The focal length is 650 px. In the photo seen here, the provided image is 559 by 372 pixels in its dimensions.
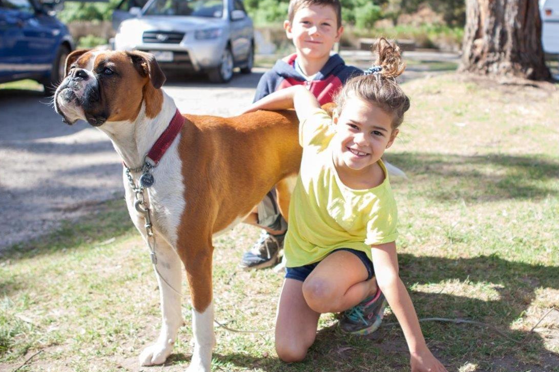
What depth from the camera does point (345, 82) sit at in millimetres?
4139

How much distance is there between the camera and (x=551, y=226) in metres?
4.82

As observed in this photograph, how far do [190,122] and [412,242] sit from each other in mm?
2107

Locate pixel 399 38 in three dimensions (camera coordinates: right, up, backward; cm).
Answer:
(395, 484, -2122)

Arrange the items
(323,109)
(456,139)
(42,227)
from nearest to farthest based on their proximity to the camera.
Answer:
(323,109) < (42,227) < (456,139)

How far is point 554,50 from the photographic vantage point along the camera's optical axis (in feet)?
47.0

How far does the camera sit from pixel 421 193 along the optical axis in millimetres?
5794

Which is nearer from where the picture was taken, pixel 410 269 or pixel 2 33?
pixel 410 269

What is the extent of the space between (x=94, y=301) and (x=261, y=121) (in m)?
1.65

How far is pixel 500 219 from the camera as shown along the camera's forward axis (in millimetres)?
5042

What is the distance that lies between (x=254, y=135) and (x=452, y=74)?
6.80 m

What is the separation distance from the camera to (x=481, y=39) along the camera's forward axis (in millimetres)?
9167

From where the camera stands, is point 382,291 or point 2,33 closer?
point 382,291

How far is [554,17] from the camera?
47.1 feet

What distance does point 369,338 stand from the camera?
3542 mm

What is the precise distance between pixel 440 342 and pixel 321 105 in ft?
5.35

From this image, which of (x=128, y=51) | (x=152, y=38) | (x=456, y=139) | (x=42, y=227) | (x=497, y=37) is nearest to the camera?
(x=128, y=51)

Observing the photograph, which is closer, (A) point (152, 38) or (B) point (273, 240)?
(B) point (273, 240)

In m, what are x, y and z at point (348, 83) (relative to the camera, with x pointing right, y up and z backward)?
(0.36, 0.53, -3.33)

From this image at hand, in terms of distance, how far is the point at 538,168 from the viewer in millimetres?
6300

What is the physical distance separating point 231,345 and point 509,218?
2595 millimetres

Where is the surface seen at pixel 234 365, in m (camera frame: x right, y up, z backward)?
(-0.23, -0.94, -3.40)

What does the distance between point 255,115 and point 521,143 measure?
14.5ft
